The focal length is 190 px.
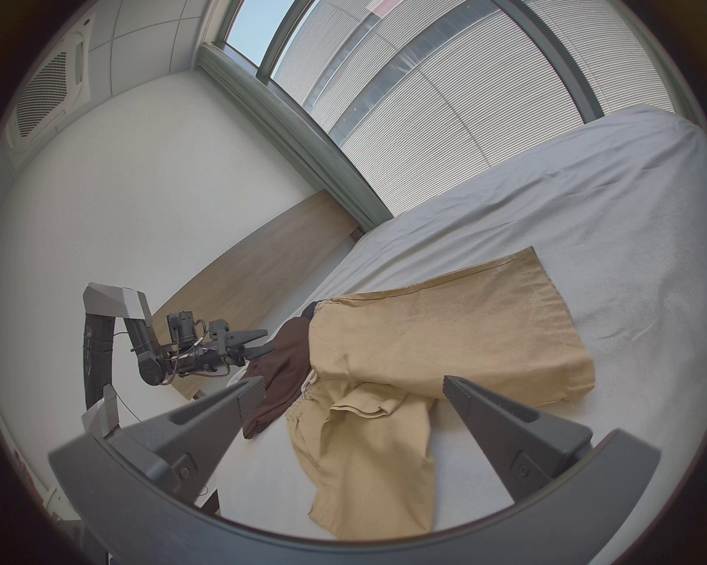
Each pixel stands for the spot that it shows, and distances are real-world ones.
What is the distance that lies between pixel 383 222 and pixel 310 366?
3.695 feet

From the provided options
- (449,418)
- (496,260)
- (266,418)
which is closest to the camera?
(449,418)

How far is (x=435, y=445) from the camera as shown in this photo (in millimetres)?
138

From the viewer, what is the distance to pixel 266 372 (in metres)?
0.437

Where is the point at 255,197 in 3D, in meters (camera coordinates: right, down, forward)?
(-0.631, -0.553, 1.092)

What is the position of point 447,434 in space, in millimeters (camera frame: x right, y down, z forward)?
(91, 145, 140)

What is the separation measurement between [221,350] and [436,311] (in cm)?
37.9

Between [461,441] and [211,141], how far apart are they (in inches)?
70.20

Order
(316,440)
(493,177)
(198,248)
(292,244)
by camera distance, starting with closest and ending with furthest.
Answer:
(316,440) < (493,177) < (198,248) < (292,244)

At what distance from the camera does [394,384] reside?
0.606 ft

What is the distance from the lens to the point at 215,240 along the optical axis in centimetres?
89.7

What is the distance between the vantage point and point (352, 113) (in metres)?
0.993

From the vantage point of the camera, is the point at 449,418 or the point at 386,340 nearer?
the point at 449,418

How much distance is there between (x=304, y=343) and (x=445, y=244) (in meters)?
0.437

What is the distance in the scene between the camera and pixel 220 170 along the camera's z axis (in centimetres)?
97.3

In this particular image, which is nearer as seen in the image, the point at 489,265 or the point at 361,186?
the point at 489,265

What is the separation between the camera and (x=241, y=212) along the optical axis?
1019mm

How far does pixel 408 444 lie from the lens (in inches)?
5.04

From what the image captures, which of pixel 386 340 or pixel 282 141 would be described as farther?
pixel 282 141

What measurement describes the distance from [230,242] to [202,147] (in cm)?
77.5

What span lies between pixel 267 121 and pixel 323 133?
455 millimetres

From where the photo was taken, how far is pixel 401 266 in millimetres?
511

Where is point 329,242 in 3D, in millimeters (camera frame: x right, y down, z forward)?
(-160, -269, 1260)
